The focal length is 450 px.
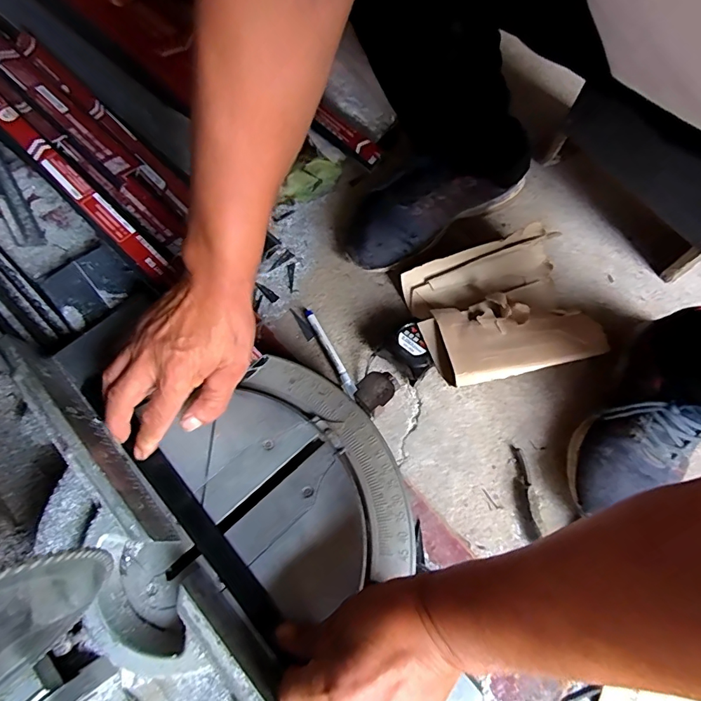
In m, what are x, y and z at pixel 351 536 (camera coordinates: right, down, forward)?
(0.001, 0.163, 0.393)

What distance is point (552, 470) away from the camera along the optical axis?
518mm

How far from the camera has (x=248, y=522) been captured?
39.6 centimetres

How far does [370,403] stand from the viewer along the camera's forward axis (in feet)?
1.436

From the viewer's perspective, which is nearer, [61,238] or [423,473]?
[423,473]

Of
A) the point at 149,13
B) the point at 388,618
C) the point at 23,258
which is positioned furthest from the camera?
the point at 149,13

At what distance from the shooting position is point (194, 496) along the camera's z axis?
15.74 inches

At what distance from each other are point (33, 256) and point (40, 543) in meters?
0.358

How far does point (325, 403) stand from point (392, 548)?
0.148 metres

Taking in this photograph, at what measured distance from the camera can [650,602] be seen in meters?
0.194

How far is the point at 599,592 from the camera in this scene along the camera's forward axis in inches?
8.44

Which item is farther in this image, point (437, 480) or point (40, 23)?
point (40, 23)

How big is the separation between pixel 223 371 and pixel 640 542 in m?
0.303

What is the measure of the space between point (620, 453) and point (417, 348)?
0.239 meters

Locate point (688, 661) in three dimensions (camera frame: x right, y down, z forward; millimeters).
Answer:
(136, 125, 181)

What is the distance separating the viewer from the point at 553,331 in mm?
548

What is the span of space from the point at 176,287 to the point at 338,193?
35.5 cm

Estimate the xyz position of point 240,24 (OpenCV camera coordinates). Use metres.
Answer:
(-0.063, -0.187, 0.258)

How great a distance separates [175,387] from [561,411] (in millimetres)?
443

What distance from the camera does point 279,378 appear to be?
1.499 feet

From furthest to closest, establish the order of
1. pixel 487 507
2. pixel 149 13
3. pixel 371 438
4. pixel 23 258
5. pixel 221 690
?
pixel 149 13
pixel 23 258
pixel 487 507
pixel 371 438
pixel 221 690

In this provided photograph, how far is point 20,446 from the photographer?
0.482 meters
